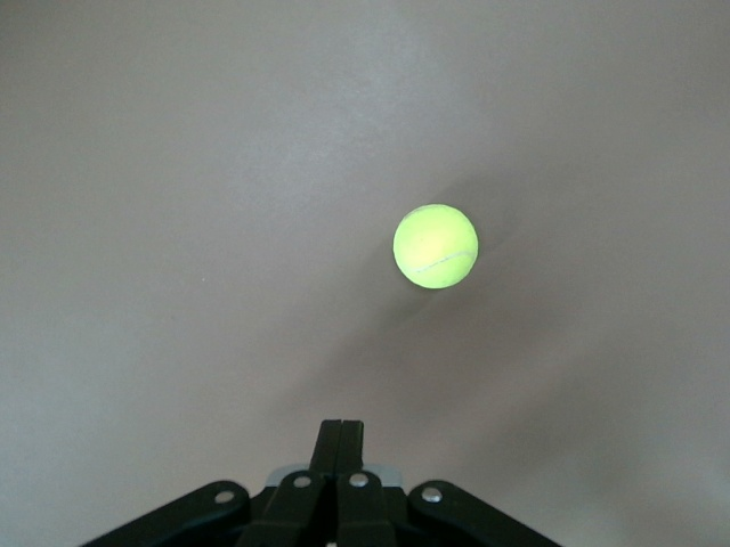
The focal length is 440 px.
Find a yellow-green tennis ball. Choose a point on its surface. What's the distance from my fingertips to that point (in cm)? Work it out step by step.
Where the fingertips would meet: at (340, 445), depth ≈ 16.4 cm
Yellow-green tennis ball: at (435, 242), depth ≈ 32.6 cm
Ahead = object depth - fingertip depth = 32.6 - 16.4 = 16.2 cm
Right of the fingertips ≈ 5.9 cm
Down from the fingertips ≈ -8.9 cm
Straight-line distance = sqrt(ahead^2 + right^2 + down^2) = sqrt(16.2^2 + 5.9^2 + (-8.9)^2) = 19.4 cm
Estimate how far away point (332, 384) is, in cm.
40.3
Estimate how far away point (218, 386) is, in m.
0.405
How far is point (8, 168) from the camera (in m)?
0.370
